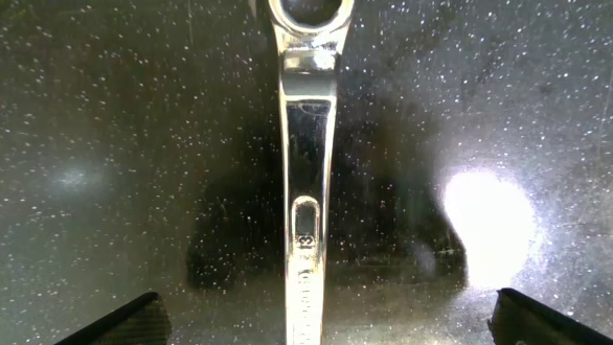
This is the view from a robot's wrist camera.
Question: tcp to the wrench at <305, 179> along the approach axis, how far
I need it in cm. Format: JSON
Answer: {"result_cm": 2.1}

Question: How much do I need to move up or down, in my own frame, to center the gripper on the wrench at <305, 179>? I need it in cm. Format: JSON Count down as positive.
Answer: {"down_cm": -3.3}

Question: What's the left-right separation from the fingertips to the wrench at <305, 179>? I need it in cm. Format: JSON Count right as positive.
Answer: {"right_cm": -0.6}

